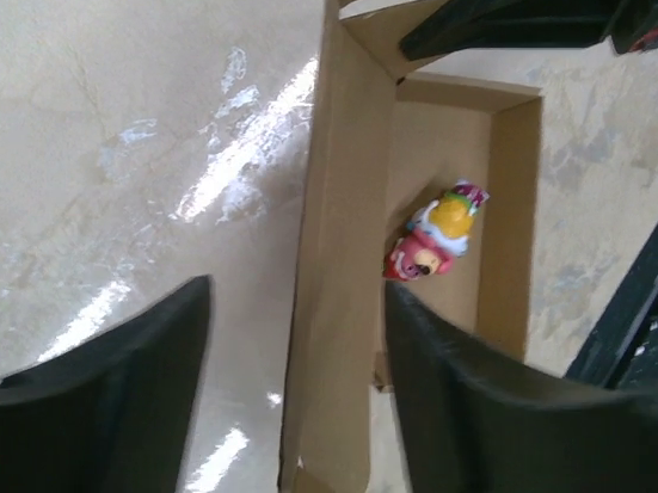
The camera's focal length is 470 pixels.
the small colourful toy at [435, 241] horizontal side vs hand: right
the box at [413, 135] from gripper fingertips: 8 in
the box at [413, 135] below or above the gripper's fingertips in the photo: above
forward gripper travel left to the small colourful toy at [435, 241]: 4 in
